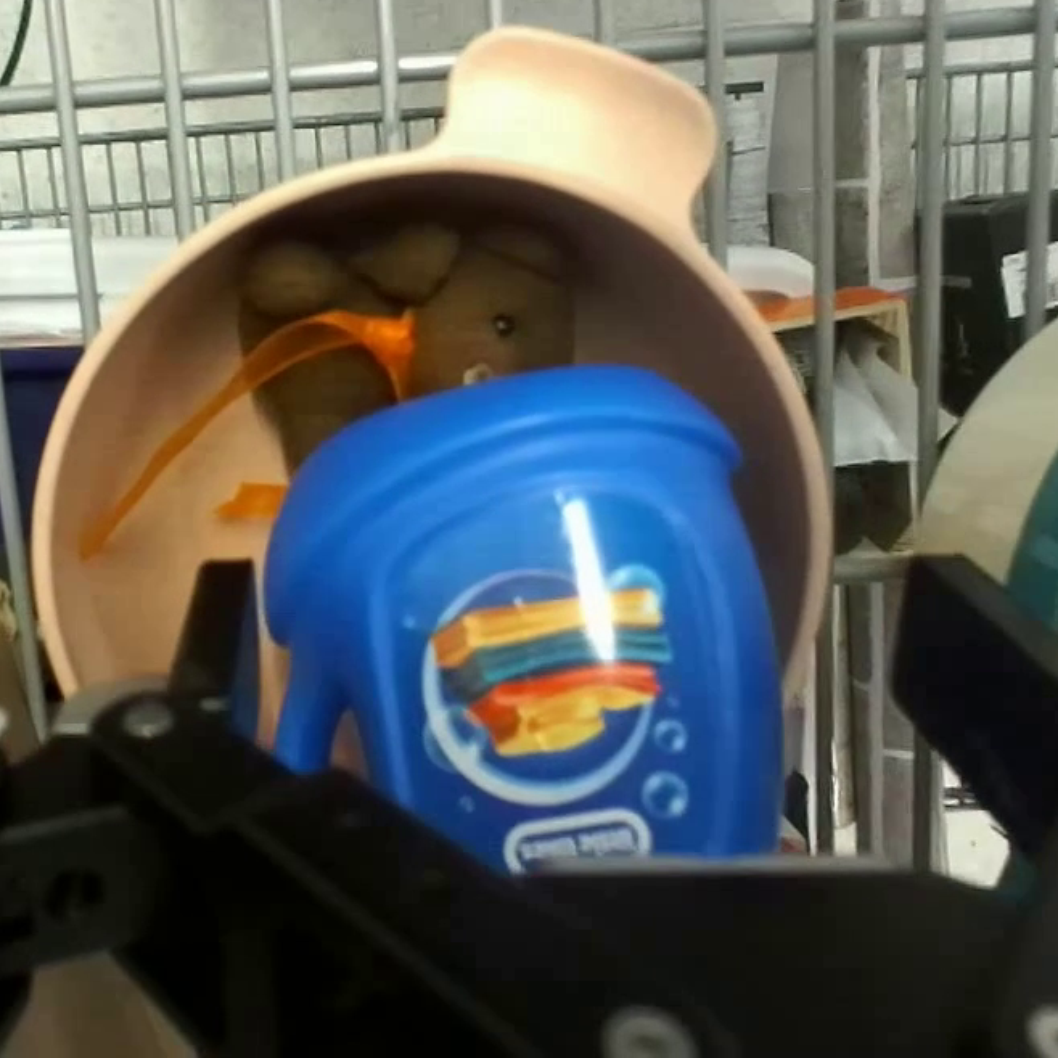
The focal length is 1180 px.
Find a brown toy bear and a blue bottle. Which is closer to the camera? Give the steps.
Brown toy bear: at (483, 288), depth: about 18.6 cm
Blue bottle: at (512, 570), depth: about 15.7 cm
Compare the depths: 15.7 < 18.6
Answer: blue bottle
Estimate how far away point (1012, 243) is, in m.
0.686
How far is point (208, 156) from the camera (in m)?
0.885
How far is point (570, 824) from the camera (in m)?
0.147
